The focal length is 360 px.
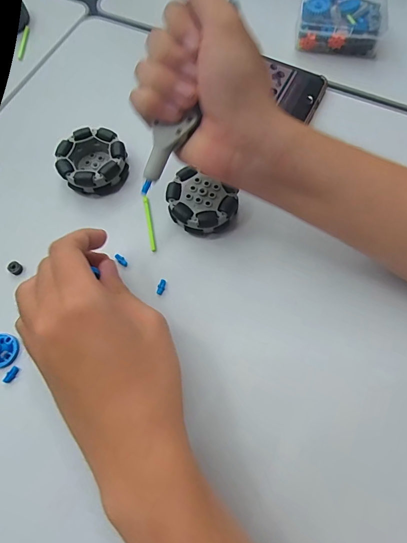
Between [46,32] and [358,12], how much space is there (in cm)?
36.2

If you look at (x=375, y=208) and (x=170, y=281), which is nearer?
(x=375, y=208)

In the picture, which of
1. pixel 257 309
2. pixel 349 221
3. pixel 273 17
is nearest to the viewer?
pixel 349 221

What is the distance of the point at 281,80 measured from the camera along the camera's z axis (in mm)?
363

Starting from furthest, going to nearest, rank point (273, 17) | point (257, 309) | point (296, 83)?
point (273, 17) → point (296, 83) → point (257, 309)

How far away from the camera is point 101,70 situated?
492 millimetres

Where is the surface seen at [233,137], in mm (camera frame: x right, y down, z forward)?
(19, -85, 219)

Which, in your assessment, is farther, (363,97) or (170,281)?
(363,97)

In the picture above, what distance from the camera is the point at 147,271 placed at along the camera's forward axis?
0.305 m

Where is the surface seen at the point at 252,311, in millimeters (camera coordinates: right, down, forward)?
(41, 32, 296)

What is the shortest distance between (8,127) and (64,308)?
45.8 cm

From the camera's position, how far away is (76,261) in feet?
0.741

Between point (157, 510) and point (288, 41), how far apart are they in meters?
0.526

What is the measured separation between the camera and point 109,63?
1.574ft

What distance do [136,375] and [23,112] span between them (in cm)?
49.5

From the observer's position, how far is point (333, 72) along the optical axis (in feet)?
1.325

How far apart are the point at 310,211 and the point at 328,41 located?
25.5 cm

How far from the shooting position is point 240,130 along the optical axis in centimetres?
21.5

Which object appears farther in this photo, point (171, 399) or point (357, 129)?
point (357, 129)

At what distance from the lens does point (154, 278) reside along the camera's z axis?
30.2cm

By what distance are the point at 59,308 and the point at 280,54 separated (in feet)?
1.492

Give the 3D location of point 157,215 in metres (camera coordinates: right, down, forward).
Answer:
(-0.041, -0.051, 0.322)

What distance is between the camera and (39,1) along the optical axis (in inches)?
16.93
